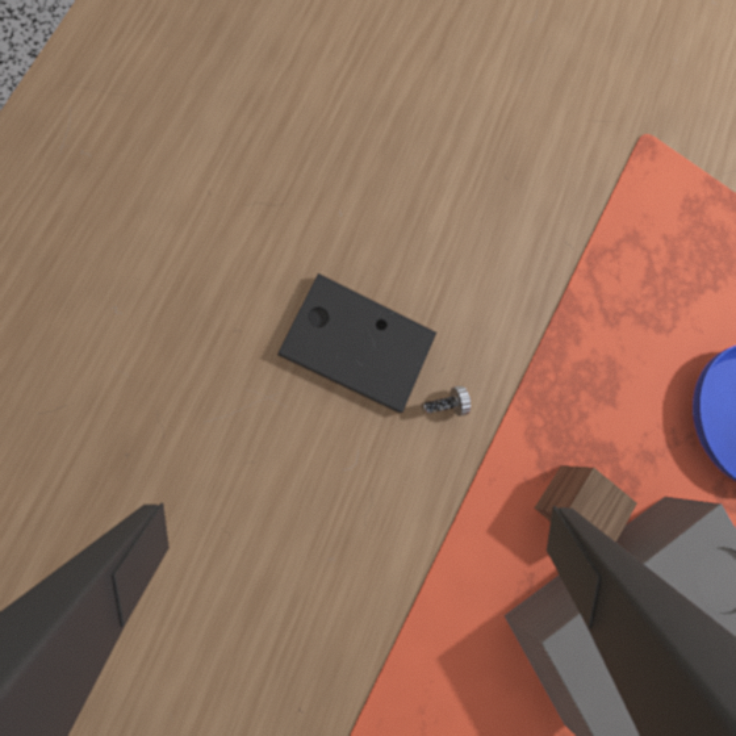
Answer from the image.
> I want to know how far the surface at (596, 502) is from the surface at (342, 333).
18 cm
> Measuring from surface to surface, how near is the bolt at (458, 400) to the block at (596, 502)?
7 cm
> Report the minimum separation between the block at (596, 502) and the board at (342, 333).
11 cm
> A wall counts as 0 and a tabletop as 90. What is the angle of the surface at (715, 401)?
90°
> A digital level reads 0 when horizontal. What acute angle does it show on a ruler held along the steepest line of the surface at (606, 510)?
0°
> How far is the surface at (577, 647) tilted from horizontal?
0°
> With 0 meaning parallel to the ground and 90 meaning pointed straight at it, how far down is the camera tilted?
76°
